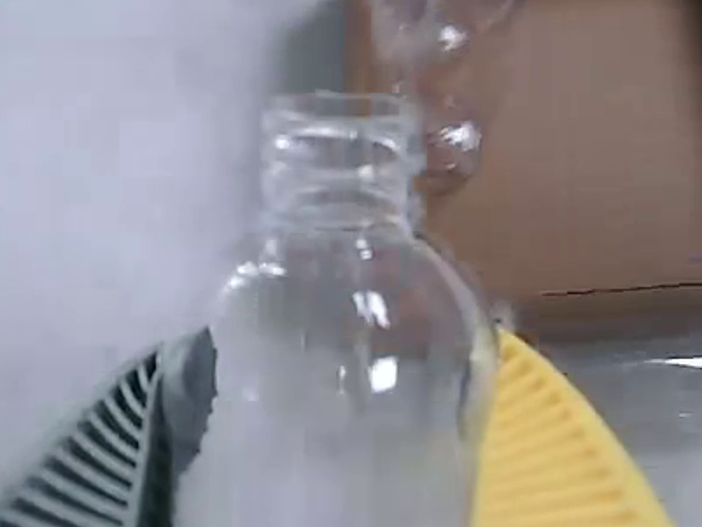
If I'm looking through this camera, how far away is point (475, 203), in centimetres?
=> about 27.4 centimeters
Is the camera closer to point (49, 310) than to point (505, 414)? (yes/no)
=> no
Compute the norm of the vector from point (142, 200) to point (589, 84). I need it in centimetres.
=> about 16.6 centimeters
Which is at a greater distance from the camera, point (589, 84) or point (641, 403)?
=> point (589, 84)
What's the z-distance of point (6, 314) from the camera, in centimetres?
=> about 26.8 centimeters
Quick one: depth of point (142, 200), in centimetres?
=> about 28.1 centimeters
